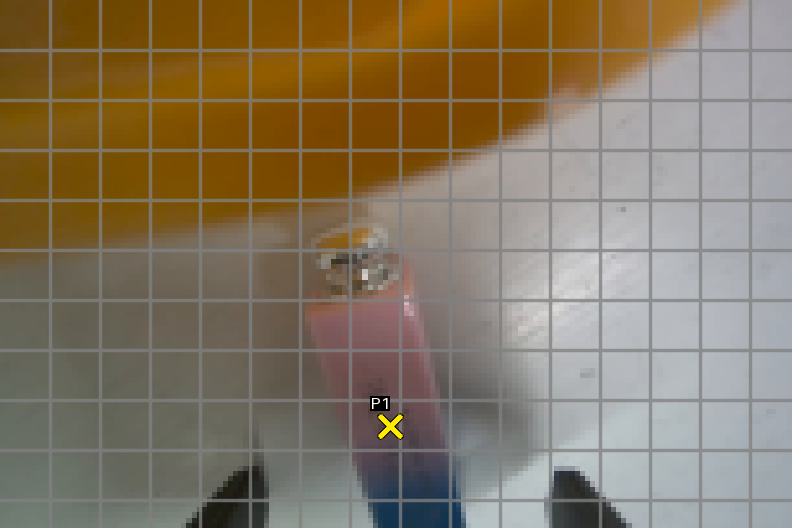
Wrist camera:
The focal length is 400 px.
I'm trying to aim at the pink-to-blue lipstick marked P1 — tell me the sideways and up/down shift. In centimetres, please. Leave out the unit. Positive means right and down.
(-0.6, -2.7)
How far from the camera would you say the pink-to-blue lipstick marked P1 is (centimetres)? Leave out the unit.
7.8
